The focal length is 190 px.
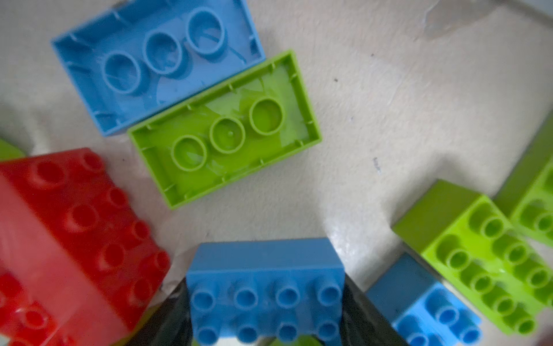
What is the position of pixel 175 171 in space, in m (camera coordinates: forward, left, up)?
(0.077, 0.036, -0.002)

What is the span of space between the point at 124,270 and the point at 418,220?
122mm

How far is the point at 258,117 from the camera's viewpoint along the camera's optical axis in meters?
0.074

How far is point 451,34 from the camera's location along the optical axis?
7.8 cm

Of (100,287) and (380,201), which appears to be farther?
(380,201)

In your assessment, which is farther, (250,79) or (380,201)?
(380,201)

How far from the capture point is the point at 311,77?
80 mm

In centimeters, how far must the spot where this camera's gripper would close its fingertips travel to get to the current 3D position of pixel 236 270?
2.5

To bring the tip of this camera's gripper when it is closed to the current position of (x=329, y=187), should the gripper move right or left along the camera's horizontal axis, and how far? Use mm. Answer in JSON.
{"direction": "right", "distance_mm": 31}

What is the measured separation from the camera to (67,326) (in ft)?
0.212

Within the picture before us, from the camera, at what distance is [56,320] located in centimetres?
6.4

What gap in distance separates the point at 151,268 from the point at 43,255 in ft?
0.108

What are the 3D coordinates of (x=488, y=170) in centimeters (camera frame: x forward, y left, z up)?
(9.0, -10.4, -0.2)

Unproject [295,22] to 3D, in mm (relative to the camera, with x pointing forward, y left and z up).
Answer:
(75, -12, 53)

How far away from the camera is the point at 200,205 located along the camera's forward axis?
0.090 m

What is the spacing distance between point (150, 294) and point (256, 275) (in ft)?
0.133

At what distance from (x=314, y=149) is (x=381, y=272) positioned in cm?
7.2

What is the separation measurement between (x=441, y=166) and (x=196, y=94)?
0.110 metres

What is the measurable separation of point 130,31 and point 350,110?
8.9cm

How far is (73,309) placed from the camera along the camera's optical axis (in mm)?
63

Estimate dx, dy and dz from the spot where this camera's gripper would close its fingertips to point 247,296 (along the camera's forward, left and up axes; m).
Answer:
(-0.018, 0.006, 0.003)

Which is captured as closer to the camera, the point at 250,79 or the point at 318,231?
the point at 250,79

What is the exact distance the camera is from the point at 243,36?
2.80 inches

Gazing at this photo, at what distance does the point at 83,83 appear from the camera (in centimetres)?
6.8
